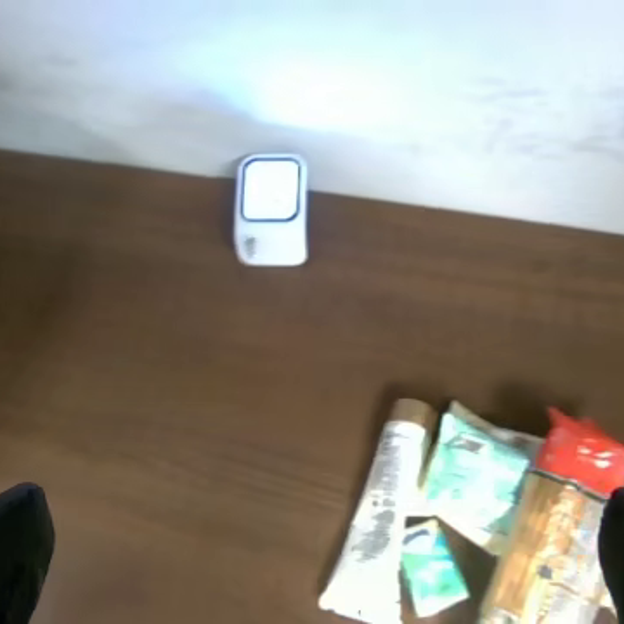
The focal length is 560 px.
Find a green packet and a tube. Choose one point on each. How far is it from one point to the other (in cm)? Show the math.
Green packet: at (437, 583), depth ≈ 51.3 cm
Tube: at (359, 595), depth ≈ 51.2 cm
Offset across the image ≈ 7.2 cm
Depth offset = 51.3 - 51.2 = 0.1 cm
Distance = sqrt(offset across the image^2 + depth offset^2) = sqrt(7.2^2 + 0.1^2) = 7.2 cm
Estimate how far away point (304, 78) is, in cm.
65.7
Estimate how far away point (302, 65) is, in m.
0.641
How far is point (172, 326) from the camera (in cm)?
70.8
